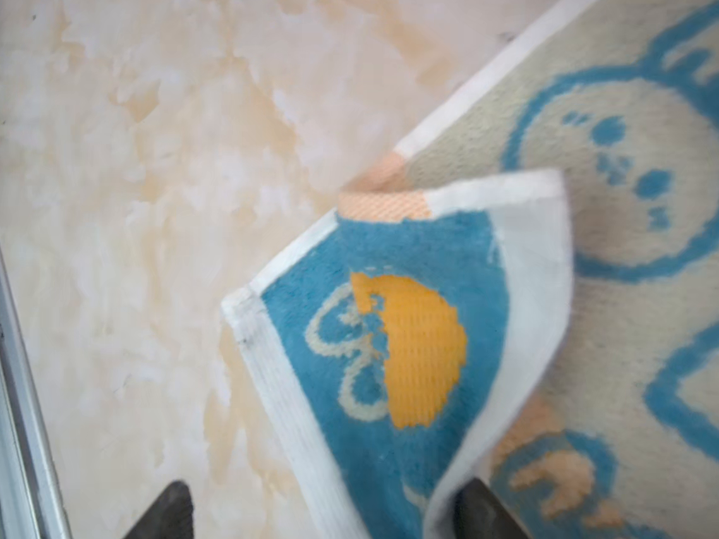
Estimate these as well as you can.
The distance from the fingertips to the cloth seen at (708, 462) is 8.5 cm.
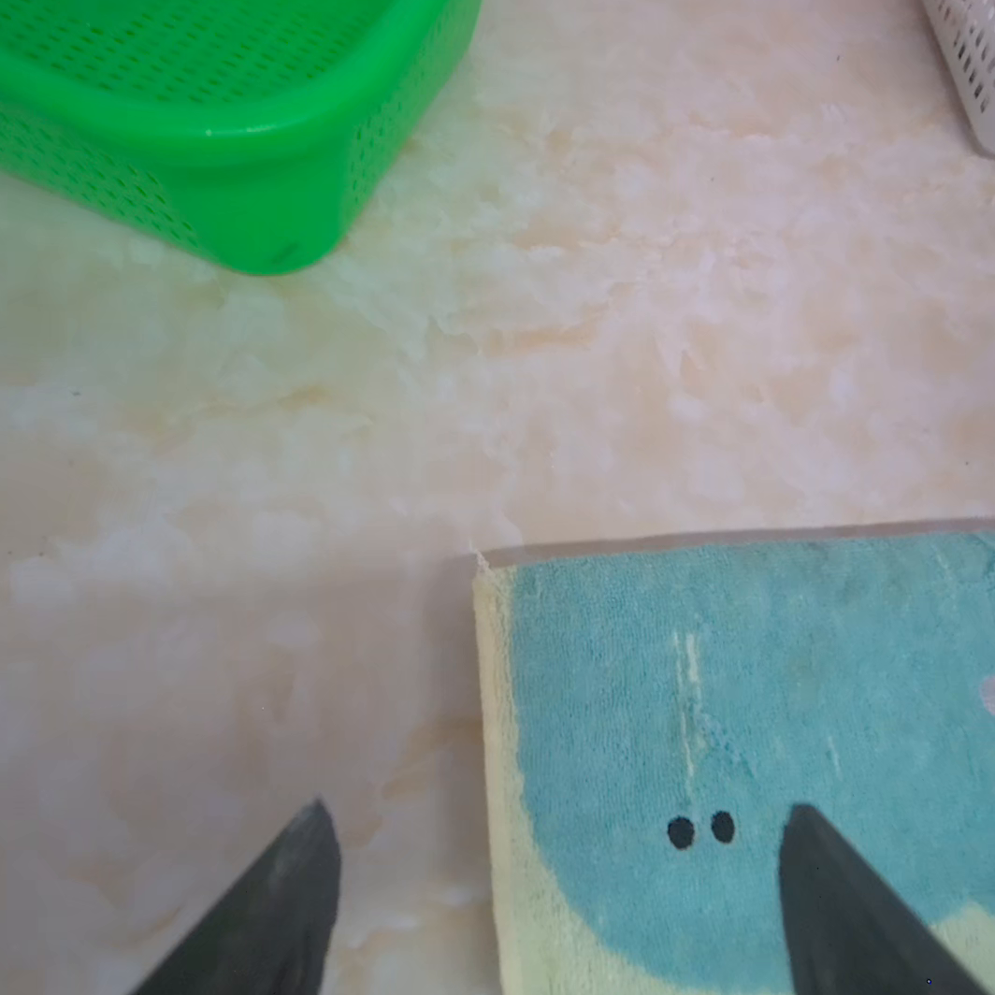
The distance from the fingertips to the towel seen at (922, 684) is 18.7 cm.
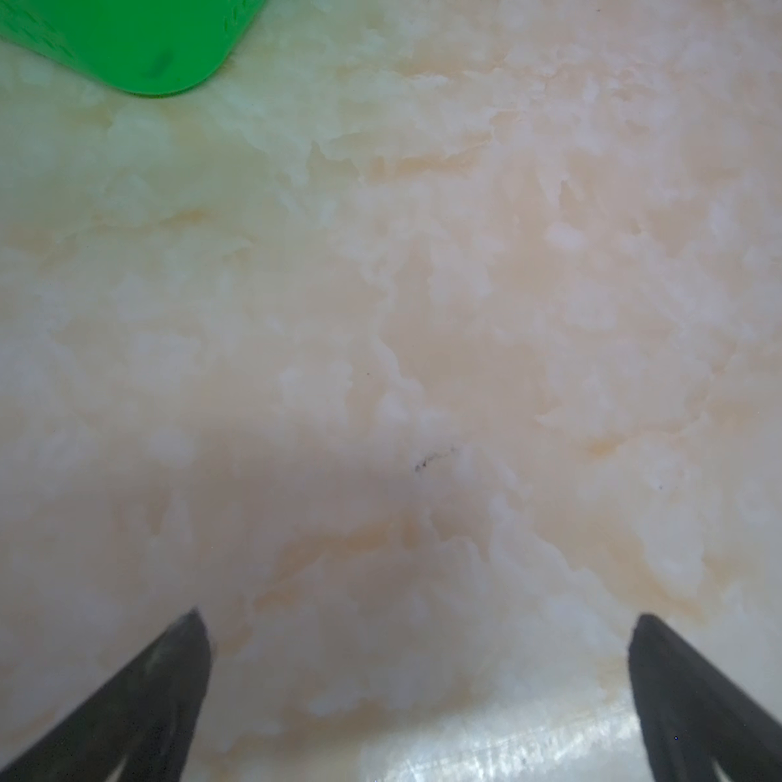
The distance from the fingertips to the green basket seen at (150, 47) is 20.1 cm.
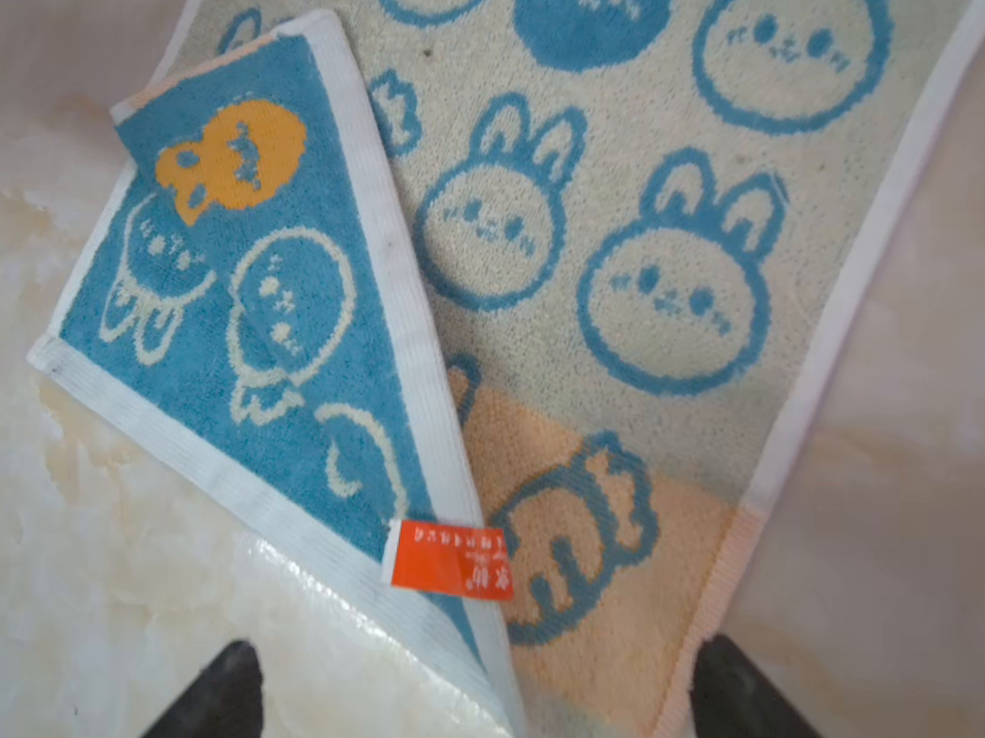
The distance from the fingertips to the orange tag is 5.0 cm.
